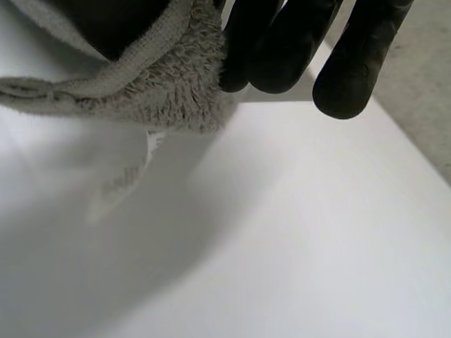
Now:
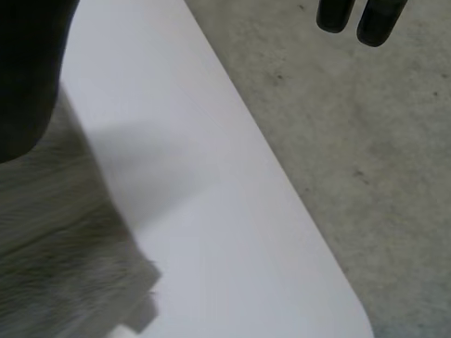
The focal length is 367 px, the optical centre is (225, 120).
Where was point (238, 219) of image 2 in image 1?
[393, 200]
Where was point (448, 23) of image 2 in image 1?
out of view
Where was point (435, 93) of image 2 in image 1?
out of view
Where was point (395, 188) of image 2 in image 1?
out of view
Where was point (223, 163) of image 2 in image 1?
[361, 143]
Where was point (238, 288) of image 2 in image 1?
[417, 273]
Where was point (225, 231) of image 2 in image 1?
[385, 213]
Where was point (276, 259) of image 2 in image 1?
[441, 241]
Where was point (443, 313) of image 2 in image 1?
out of view
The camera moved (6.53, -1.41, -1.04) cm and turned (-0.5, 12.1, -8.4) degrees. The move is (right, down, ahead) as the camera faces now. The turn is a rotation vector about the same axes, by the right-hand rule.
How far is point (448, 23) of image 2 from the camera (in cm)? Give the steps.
In image 1: out of view, so can't triangulate
Depth by eye: about 51.1 cm
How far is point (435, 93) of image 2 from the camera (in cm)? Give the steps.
In image 1: out of view, so can't triangulate
Depth by eye: about 52.8 cm
